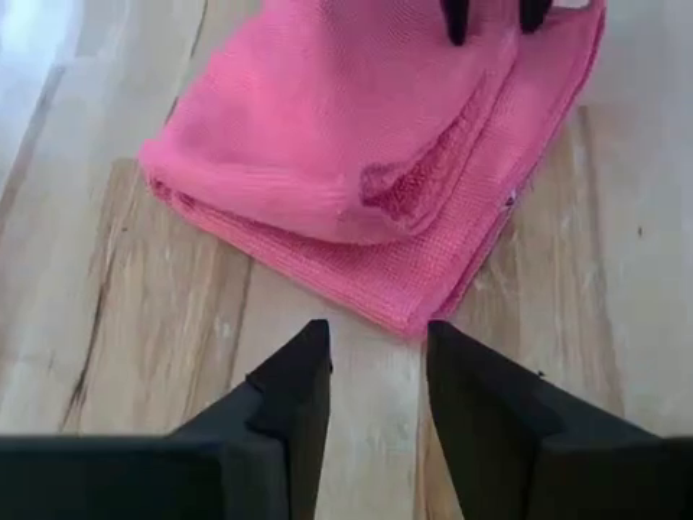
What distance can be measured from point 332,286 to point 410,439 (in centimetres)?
6.0

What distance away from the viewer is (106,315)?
0.205 meters

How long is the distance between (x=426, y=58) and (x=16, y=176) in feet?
0.728

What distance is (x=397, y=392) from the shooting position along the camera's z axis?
167 mm

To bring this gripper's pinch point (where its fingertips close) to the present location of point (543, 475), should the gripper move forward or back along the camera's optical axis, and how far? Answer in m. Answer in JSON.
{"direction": "back", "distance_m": 0.053}

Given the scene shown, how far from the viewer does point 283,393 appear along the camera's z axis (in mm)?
70

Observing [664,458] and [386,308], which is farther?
[386,308]

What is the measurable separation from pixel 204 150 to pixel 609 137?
0.161 meters

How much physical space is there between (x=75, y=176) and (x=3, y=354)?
0.304ft

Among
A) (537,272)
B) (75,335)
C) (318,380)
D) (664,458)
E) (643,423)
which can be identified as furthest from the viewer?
(75,335)

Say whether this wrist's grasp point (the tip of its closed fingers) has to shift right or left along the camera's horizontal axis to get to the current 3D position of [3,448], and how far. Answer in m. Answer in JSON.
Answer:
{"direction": "left", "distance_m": 0.034}

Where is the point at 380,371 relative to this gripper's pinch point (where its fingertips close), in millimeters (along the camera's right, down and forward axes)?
(4, 21, 62)

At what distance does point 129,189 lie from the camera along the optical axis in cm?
22.8

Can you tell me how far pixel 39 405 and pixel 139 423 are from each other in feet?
0.165

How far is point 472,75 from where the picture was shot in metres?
0.178

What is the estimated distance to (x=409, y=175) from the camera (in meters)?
0.171

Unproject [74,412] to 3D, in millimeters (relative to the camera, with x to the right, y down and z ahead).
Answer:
(-114, 64, 191)

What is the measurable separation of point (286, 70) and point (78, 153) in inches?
5.22

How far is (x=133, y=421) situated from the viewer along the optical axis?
18.4 cm

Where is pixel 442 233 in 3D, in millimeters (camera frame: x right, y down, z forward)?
(35, -10, 170)

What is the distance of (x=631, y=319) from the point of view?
0.159 metres

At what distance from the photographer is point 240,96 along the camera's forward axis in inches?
7.61

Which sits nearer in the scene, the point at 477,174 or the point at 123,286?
the point at 477,174

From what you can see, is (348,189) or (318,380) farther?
(348,189)

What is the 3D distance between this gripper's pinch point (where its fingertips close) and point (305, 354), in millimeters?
29

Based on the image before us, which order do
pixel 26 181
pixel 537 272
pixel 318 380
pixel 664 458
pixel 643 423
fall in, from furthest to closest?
pixel 26 181, pixel 537 272, pixel 643 423, pixel 318 380, pixel 664 458

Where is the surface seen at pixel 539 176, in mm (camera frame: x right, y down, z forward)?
(76, -33, 185)
